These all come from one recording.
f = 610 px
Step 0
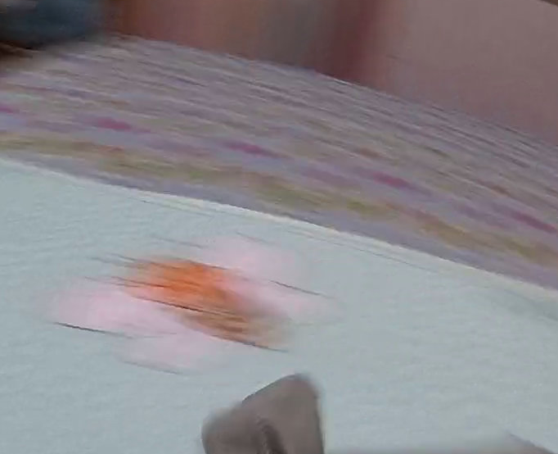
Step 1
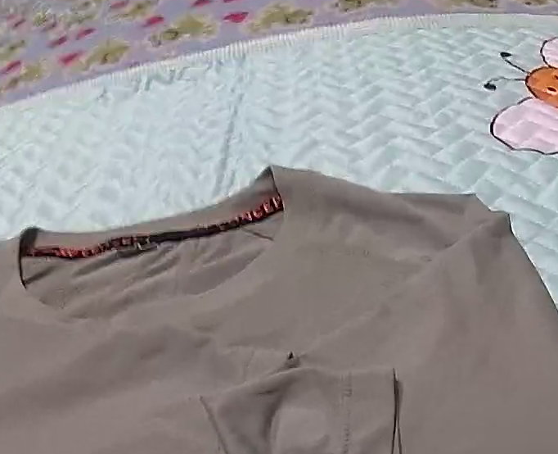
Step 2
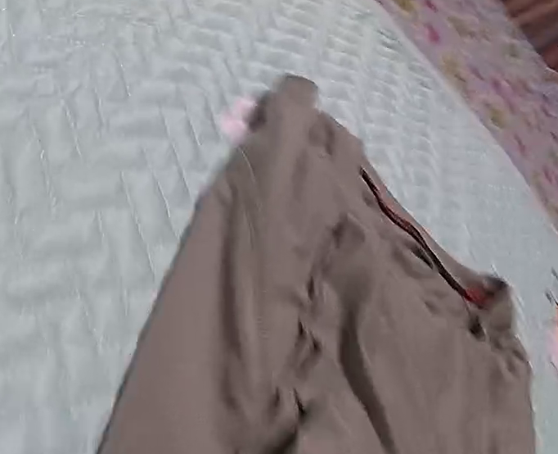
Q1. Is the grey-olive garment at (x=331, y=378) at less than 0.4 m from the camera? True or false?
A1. true

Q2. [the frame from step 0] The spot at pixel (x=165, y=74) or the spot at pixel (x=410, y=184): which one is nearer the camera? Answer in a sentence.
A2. The spot at pixel (x=410, y=184) is the nearer one.

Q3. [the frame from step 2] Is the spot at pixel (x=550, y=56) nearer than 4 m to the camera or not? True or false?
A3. true

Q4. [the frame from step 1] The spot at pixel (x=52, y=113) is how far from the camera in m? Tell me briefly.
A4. About 0.489 m.

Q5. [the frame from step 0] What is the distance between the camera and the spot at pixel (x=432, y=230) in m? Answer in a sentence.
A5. I'd estimate 0.629 m.

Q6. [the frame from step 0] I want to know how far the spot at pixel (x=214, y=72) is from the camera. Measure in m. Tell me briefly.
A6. Depth: 1.112 m.

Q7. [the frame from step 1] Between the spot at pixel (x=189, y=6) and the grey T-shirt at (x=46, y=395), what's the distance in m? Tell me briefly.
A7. About 0.554 m.

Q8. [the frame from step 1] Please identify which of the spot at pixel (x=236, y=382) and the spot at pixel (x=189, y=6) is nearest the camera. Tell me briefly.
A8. Going with the spot at pixel (x=236, y=382).

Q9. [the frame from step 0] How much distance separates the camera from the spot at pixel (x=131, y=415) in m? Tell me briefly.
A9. Approximately 0.309 m.

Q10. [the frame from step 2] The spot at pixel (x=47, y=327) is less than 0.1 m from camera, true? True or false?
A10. false

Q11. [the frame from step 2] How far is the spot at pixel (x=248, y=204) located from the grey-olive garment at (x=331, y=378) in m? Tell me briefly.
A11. Looks like 0.074 m.

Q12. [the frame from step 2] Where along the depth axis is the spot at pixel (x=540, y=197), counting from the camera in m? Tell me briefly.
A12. 0.636 m from the camera.

